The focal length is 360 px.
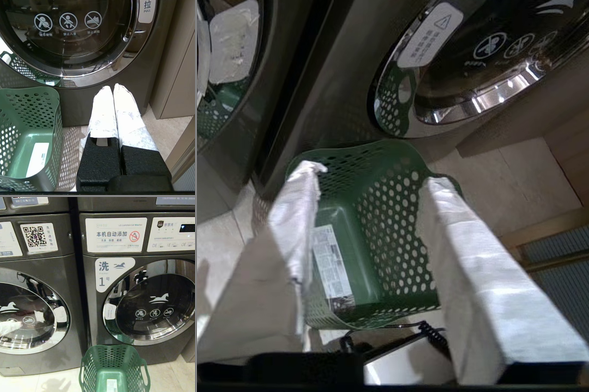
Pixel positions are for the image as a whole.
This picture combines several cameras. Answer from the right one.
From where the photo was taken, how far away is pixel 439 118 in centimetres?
70.8

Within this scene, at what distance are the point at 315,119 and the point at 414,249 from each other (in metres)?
0.378

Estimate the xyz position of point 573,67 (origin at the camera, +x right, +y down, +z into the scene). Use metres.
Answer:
(0.412, -0.299, 0.904)

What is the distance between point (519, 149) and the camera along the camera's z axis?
1.391 m

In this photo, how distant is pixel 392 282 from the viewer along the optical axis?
846 millimetres

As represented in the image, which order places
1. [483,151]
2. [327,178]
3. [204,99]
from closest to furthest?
[204,99]
[327,178]
[483,151]

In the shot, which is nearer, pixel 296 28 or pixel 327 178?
pixel 296 28

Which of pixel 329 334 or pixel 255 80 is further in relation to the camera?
pixel 329 334

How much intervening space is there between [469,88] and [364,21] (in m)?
0.327

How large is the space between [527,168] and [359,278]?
808 millimetres

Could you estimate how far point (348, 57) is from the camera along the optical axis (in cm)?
43.2

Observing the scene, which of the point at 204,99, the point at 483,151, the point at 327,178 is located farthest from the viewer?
the point at 483,151

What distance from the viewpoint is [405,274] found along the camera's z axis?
809 millimetres

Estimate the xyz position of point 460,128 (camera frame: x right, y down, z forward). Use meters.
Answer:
(0.159, -0.167, 0.919)

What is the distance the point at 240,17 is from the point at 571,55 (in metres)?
0.686

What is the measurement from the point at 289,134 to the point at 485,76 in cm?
36.2

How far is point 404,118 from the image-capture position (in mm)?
630

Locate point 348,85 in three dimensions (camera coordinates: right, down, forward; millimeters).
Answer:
(-62, -149, 479)

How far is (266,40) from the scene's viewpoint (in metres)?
0.342

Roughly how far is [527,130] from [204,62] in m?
1.117

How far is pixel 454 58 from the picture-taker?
0.535 metres

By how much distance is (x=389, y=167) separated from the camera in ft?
2.586
